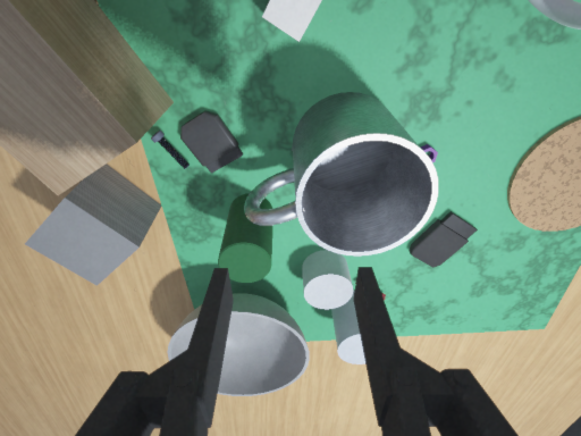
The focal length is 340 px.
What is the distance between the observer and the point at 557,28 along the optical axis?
210mm

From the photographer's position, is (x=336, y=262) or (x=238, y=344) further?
(x=238, y=344)

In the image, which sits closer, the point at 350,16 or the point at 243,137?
the point at 350,16

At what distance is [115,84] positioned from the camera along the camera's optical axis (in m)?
0.18

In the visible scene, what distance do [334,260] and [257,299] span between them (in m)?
0.07

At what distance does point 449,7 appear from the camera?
20.2 cm

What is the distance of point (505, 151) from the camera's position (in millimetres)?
255

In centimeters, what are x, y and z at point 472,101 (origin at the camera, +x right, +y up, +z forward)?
(12.4, 7.9, 23.3)

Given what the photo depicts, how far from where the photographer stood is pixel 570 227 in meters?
0.29

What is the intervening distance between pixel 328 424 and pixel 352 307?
0.879ft

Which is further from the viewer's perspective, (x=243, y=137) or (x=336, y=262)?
(x=336, y=262)

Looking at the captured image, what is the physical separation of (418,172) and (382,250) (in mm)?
51

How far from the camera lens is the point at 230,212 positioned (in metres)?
0.26

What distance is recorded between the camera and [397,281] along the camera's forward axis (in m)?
0.33

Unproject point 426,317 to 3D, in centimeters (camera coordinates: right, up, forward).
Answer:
(14.2, -10.4, 35.9)

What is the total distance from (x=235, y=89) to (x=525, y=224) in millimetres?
258

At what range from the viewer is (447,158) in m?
0.26
